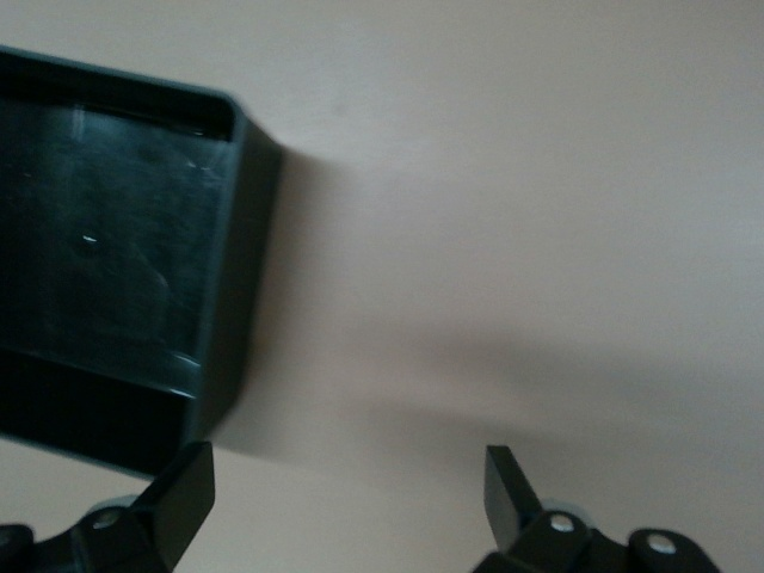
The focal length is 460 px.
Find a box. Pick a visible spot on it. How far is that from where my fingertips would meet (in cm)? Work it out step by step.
Where the fingertips would meet: pixel (354, 456), depth ≈ 16.4 cm
Box: pixel (139, 179), depth ≈ 36.3 cm
Forward = object depth - fingertip depth = 36.3 - 16.4 = 19.9 cm
Right of the fingertips ≈ -18.4 cm
Down from the fingertips ≈ -14.6 cm
Straight-line distance = √(forward² + right² + down²) = √(19.9² + (-18.4)² + (-14.6)²) = 30.8 cm
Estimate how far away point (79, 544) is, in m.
0.099
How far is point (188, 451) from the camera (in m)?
0.139
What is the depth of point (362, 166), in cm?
35.1
